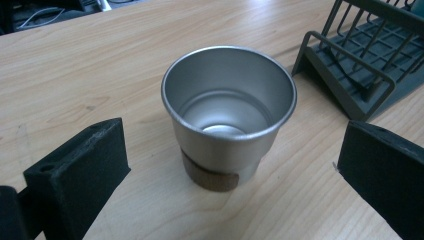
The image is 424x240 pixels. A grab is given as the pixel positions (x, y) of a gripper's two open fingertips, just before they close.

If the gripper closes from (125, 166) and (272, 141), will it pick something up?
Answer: No

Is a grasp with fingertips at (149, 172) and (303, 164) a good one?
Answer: No

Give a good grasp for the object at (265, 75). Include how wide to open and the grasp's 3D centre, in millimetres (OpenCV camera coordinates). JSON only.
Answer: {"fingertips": [[161, 107], [292, 120]], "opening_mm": 90, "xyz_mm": [9, -4, 149]}

